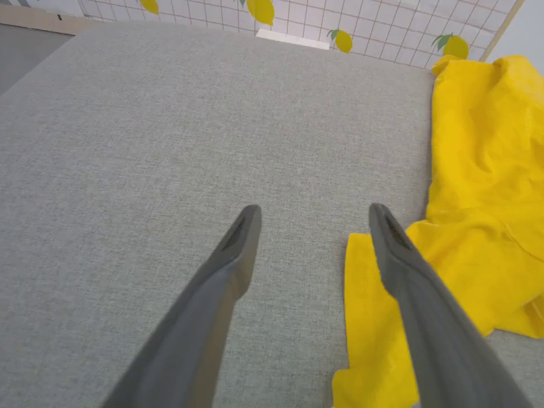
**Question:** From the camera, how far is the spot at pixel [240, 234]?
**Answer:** 0.095 metres.

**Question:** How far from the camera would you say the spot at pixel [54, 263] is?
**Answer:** 0.191 metres.

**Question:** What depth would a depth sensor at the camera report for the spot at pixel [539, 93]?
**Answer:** 0.247 metres.

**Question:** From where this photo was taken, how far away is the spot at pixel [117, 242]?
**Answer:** 0.198 metres.

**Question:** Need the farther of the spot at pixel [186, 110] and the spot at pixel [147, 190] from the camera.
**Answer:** The spot at pixel [186, 110].

